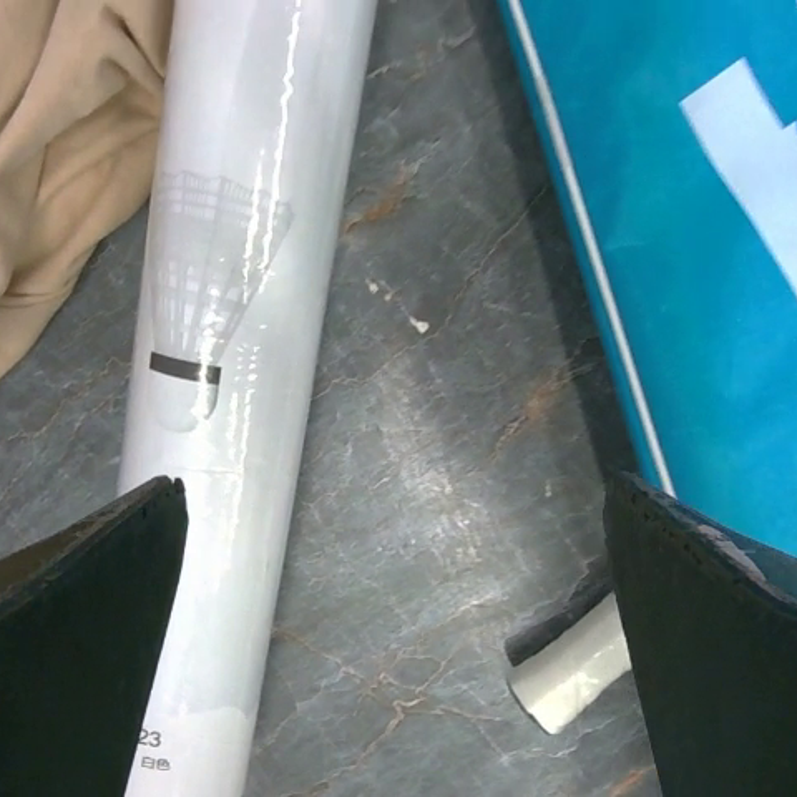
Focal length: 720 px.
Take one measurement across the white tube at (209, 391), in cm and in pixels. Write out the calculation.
Real size ≈ 6.0 cm
Edges: (131, 380), (307, 405)
Size in the image = √((307 - 131)² + (405 - 380)²) = 178 px
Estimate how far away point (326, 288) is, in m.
0.252
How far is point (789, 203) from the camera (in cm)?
24.0
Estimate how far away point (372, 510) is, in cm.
30.5
